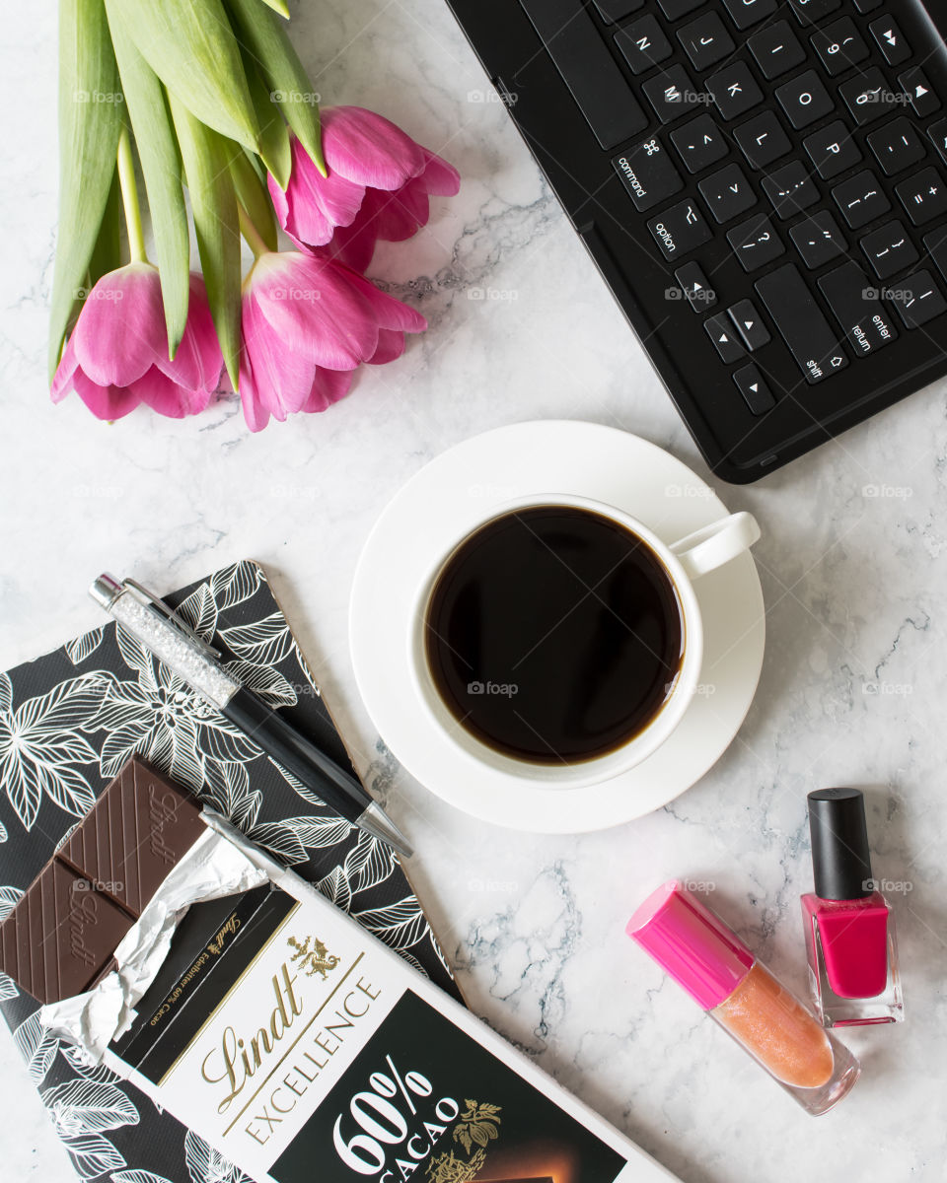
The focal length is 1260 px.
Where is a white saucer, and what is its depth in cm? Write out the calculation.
Pixel: (498, 484)
Endpoints: (427, 466), (691, 782)
Apparent size = √((691 - 427)² + (782 - 466)²) = 412 px
Real size ≈ 13.2 cm
Depth = focal length × real size / apparent size = 1260 × 13.2 / 412 = 40.4 cm
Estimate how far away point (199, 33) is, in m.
0.356
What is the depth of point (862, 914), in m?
0.412
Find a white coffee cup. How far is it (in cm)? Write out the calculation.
Pixel: (686, 682)
Endpoints: (449, 737), (759, 528)
Apparent size = √((759 - 449)² + (737 - 528)²) = 374 px
Real size ≈ 10.9 cm
Depth = focal length × real size / apparent size = 1260 × 10.9 / 374 = 36.7 cm
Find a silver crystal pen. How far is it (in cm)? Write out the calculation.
Pixel: (241, 704)
Endpoints: (99, 579), (410, 853)
Apparent size = √((410 - 99)² + (853 - 579)²) = 414 px
Real size ≈ 13.9 cm
Depth = focal length × real size / apparent size = 1260 × 13.9 / 414 = 42.3 cm
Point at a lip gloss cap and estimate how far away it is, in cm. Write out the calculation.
Pixel: (691, 944)
Endpoints: (646, 899), (734, 989)
Apparent size = √((734 - 646)² + (989 - 899)²) = 126 px
Real size ≈ 4.1 cm
Depth = focal length × real size / apparent size = 1260 × 4.1 / 126 = 41.0 cm
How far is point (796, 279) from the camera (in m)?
0.379
